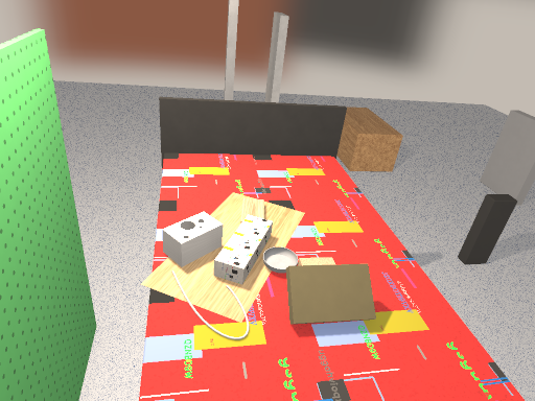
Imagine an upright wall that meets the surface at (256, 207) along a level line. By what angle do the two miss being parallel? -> 90°
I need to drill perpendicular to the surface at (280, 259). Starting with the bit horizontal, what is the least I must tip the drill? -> 88°
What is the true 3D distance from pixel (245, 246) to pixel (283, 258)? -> 10cm
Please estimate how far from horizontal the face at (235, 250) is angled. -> 0°
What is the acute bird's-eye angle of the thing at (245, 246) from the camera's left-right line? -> 72°
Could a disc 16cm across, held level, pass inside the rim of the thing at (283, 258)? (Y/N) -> N
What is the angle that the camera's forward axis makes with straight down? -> 60°
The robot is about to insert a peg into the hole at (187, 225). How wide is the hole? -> 3cm
